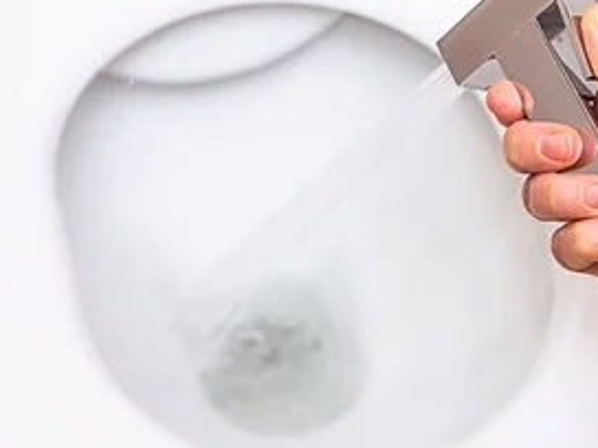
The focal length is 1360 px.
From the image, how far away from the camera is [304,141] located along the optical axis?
0.81 metres

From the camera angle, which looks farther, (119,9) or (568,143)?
(119,9)

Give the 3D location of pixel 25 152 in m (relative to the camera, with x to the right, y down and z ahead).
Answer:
(-0.13, -0.03, 0.65)

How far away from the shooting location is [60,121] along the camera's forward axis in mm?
675

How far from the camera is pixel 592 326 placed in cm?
60

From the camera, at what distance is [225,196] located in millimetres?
814

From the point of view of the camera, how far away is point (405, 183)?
77 centimetres

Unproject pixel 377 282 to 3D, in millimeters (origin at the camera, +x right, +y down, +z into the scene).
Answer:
(47, 35, 820)

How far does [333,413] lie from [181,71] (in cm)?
21

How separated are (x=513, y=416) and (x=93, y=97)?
1.03 ft

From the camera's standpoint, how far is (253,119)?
0.81 m

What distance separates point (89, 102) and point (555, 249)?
301mm

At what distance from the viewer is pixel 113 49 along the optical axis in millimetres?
705

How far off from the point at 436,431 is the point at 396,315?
0.40 ft

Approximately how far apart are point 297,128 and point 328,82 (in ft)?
0.11

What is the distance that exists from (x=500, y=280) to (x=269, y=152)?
169 mm

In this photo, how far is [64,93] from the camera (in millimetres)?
682

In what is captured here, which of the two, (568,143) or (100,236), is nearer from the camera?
(568,143)

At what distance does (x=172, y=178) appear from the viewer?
803mm

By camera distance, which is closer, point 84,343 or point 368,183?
point 84,343

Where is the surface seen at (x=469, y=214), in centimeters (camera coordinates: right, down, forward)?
(9, -1, 75)
